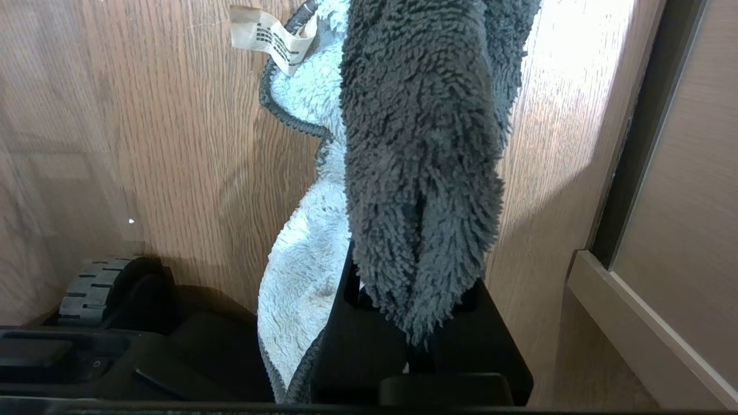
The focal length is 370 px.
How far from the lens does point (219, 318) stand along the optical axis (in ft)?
1.73

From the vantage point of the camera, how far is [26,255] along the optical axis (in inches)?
20.95

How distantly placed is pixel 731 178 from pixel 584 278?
0.23 metres

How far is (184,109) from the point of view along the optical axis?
44.8 cm

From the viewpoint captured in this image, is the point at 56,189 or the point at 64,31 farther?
the point at 56,189

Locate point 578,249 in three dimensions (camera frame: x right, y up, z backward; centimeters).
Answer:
(30.5, -6.8, -53.0)

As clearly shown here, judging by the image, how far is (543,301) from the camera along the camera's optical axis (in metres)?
0.57

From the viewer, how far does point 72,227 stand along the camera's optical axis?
51.2 centimetres

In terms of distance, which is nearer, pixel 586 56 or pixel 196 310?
pixel 586 56

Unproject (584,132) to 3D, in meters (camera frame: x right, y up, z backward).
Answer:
(0.273, 0.088, -0.461)

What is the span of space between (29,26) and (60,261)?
31.5 centimetres

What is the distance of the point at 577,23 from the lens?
0.41 metres

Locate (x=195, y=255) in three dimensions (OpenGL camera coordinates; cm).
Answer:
(-24.3, -7.4, -52.6)

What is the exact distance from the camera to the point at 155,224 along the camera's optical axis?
50.9 cm

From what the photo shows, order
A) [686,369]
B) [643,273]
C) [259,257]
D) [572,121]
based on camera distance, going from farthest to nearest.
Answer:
[259,257] > [572,121] > [643,273] > [686,369]

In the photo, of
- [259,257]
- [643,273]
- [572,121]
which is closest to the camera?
[643,273]

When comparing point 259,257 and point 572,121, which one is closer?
point 572,121

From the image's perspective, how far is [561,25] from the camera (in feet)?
1.35

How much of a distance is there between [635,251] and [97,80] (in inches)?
25.75

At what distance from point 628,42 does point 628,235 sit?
0.22 m

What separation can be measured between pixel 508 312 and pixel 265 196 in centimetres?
40.5

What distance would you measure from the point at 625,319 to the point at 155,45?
615 millimetres

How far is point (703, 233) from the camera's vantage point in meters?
0.33
